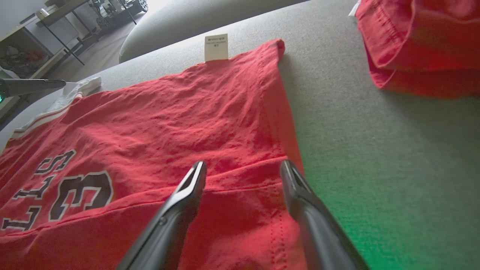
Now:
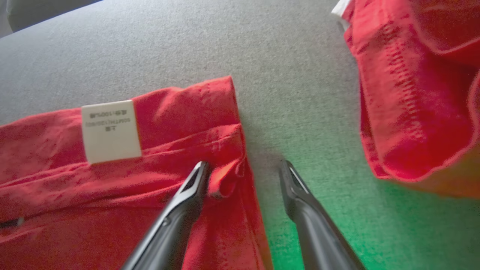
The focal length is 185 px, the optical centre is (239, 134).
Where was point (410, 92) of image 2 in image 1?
[390, 25]
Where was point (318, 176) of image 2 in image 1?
[338, 97]
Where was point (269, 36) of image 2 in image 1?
[303, 34]
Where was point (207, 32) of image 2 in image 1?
[259, 38]
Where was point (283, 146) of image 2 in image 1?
[312, 85]
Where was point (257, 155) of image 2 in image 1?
[293, 92]
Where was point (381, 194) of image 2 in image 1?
[388, 103]
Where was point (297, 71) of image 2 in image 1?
[323, 48]
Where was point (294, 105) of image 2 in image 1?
[321, 64]
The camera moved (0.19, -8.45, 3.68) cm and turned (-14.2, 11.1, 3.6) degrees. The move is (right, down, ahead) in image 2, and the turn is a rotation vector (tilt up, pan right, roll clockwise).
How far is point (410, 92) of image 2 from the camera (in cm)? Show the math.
In image 1: (390, 25)
Lens distortion: too large to triangulate
Depth: about 7.0 cm
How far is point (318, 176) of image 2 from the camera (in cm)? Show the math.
In image 1: (338, 97)
Lens distortion: small
Without the rotation = (338, 97) rotated by (14.2, -11.1, -3.6) degrees = (298, 46)
Parallax in y = 46 - 176 = -130 px
Pixels from centre = 46 - 134 = -88 px
Depth = (focal length * move down - pixels from centre * move ahead) / parallax = (185 * (-8.45) - (-88) * 3.68) / (-130) = (-1563.25 - (-323.84)) / (-130) = -1239.41 / (-130) = 9.5 cm
